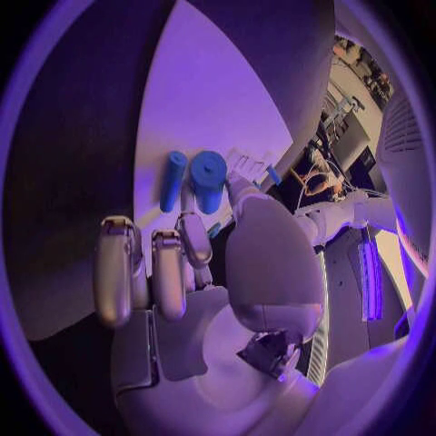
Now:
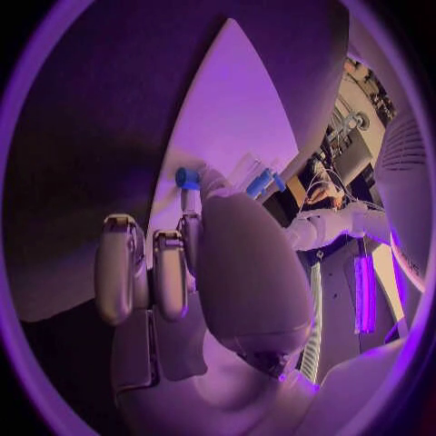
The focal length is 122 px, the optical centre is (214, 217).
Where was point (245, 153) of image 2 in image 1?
[230, 148]
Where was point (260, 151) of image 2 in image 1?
[248, 144]
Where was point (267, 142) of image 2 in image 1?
[255, 134]
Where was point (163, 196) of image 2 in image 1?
[144, 204]
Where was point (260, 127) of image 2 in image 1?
[244, 119]
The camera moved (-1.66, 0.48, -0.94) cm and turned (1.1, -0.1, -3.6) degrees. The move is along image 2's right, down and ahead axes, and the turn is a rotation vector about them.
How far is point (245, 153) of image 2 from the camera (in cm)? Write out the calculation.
Match in image 1: (230, 148)
Lens distortion: too large to triangulate
Estimated depth ≈ 14.9 cm
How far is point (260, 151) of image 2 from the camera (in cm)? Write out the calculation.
Match in image 1: (248, 144)
Lens distortion: too large to triangulate
Estimated depth ≈ 16.6 cm
